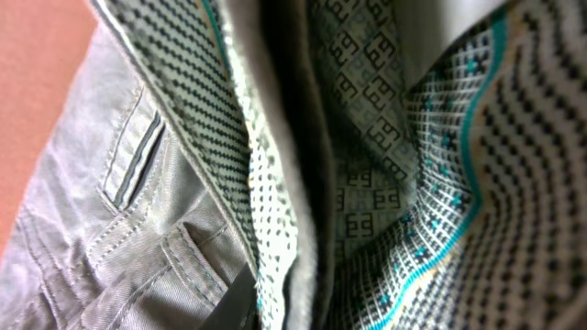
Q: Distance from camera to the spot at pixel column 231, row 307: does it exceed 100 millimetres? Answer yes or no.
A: no
